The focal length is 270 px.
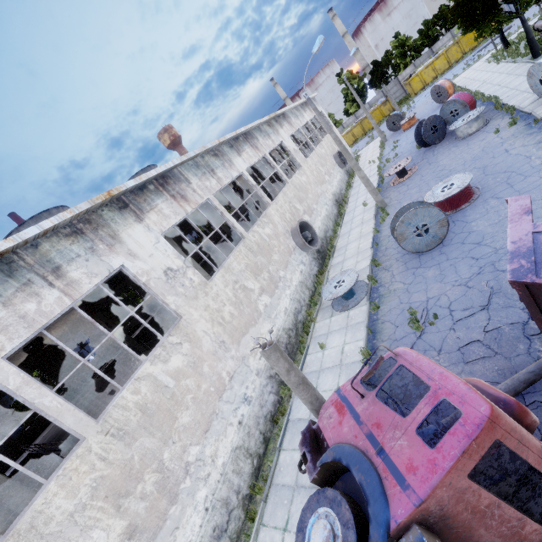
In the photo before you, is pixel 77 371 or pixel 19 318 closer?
pixel 19 318

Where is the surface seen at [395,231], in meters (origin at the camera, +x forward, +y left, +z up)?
(11.60, -5.31, 1.69)

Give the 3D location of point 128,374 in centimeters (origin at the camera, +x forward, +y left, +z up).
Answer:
(1334, 702, -511)

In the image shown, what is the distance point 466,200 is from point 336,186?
1586cm

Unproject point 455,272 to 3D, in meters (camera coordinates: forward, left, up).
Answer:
(9.86, -6.70, -0.05)

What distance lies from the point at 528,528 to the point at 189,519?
7420mm

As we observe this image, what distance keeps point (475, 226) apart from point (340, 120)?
210 feet

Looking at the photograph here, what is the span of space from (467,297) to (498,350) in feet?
7.21

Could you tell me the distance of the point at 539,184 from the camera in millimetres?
10242

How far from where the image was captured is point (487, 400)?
11.4ft

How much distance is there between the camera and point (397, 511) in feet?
11.1

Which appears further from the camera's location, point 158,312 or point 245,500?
point 158,312

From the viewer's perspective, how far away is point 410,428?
385 centimetres

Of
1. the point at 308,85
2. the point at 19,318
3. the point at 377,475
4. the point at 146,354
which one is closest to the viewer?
the point at 377,475

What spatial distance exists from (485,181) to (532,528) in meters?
13.5

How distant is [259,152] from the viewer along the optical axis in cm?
1872

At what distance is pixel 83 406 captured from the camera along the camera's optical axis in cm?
1545

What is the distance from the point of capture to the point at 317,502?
4410 mm

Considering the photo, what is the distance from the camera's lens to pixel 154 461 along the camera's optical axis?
7.26m

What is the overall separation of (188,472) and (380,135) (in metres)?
37.5

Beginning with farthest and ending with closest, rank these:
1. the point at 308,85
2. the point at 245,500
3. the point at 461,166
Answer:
1. the point at 308,85
2. the point at 461,166
3. the point at 245,500

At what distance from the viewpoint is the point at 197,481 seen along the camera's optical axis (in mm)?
7789

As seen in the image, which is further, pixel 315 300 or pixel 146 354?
pixel 315 300
